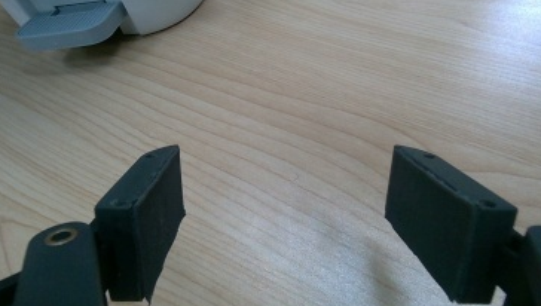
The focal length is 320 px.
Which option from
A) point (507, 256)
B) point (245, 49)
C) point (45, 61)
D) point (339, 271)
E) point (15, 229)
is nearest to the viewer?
point (507, 256)

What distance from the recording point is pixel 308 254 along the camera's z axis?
0.128m

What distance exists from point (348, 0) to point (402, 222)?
0.617ft

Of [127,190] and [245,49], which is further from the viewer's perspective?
[245,49]

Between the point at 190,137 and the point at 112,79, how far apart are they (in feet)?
0.282

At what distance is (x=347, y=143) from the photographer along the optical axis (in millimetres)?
157

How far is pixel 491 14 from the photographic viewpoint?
20.0 centimetres

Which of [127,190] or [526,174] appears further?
[526,174]

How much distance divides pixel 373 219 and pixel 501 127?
7.7cm

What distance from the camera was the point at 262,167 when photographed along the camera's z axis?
0.507 feet

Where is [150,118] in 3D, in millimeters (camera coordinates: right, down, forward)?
(-69, -20, 184)

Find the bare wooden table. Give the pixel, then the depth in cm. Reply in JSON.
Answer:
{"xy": [299, 95], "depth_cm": 18.0}

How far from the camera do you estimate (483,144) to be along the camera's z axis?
147 mm

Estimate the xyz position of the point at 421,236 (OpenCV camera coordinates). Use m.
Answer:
(0.039, 0.022, 0.086)

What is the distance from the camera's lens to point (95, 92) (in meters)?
0.205

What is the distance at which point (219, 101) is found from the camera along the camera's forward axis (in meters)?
0.185

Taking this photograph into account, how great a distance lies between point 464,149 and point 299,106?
0.262 feet

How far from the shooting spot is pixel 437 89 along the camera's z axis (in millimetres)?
170
